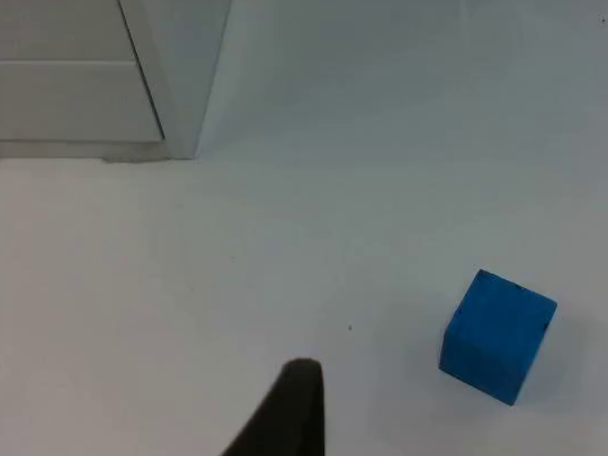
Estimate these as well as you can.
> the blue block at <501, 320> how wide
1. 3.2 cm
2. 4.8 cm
2.
